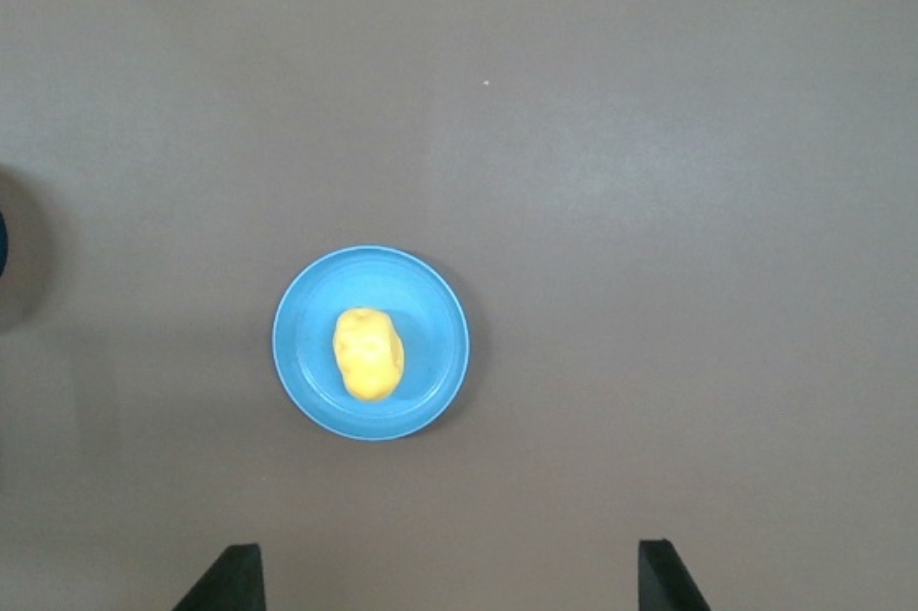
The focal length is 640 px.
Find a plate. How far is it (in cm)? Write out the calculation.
Pixel: (381, 277)
Opposite edges: (301, 273), (441, 413)
Apparent size = √((441 − 301)² + (413 − 273)²) = 198 px
Physical size ≈ 20.0 cm
Depth = focal length × physical size / apparent size = 640 × 20.0 / 198 = 64.6 cm
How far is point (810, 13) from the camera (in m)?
0.61
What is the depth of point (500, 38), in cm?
62.1
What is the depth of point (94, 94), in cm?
63.8
